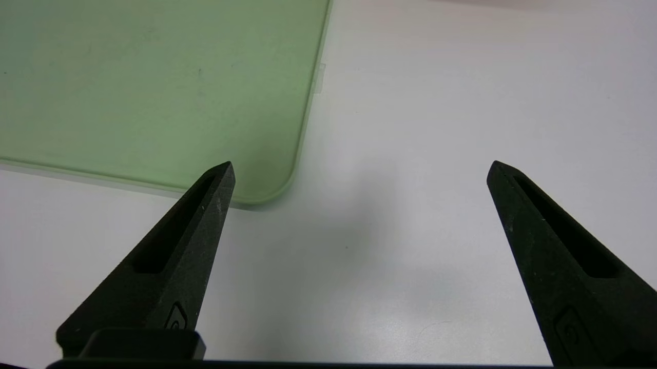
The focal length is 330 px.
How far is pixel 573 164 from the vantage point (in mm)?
267

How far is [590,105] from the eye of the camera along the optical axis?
0.924 feet

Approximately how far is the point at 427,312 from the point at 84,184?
292mm

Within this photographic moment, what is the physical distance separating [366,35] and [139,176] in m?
0.235

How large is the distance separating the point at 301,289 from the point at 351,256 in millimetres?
45

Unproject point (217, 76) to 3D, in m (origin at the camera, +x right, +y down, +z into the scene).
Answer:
(-0.102, -0.100, 0.298)

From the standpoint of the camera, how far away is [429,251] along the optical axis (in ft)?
0.827

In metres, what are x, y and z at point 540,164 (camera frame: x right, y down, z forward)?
(0.170, -0.018, 0.269)

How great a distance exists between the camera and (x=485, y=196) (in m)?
0.263

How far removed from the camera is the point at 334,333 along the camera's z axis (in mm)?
238

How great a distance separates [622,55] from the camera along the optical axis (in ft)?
0.966

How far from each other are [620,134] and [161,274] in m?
0.348

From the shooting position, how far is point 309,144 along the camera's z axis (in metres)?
0.280

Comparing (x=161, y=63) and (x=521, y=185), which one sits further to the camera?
(x=161, y=63)

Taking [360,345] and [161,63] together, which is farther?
[161,63]

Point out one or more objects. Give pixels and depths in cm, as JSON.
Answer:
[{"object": "pale green tray", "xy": [154, 76], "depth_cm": 30.0}]

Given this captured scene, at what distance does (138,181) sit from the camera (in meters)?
0.273

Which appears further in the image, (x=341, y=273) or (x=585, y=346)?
(x=341, y=273)
